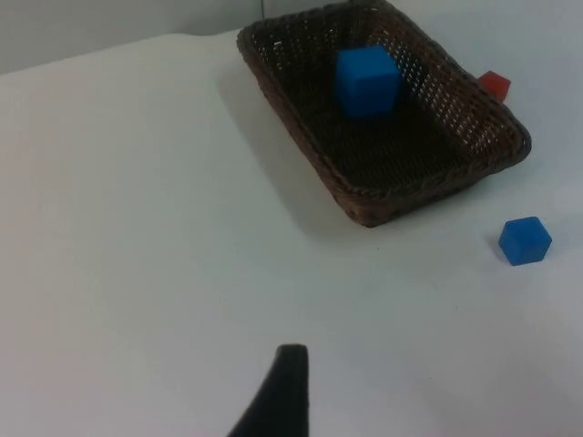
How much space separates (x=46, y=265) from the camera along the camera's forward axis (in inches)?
19.27

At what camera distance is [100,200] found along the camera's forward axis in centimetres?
54.0

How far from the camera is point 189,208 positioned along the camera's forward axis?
0.54 metres

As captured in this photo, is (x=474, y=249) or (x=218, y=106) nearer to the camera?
(x=474, y=249)

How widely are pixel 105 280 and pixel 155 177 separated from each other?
12.7 cm

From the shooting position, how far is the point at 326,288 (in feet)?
1.56

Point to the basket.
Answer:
(301, 118)

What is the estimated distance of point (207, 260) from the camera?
0.49 m

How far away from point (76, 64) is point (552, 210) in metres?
0.56

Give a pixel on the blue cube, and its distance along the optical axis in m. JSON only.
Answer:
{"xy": [368, 81], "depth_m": 0.562}

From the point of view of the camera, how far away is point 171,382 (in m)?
0.42

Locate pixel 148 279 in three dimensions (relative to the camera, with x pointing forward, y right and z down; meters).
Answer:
(0.480, -0.125, 0.044)

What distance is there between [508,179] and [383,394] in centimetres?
26.9

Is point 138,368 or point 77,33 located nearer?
point 138,368

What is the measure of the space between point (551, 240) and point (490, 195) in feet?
0.29

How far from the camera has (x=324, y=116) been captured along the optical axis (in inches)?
23.92

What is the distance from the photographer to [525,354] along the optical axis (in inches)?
17.17

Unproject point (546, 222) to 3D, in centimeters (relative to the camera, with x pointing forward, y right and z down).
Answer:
(52.4, 23.3, -0.6)

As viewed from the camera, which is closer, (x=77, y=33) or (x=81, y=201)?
(x=81, y=201)
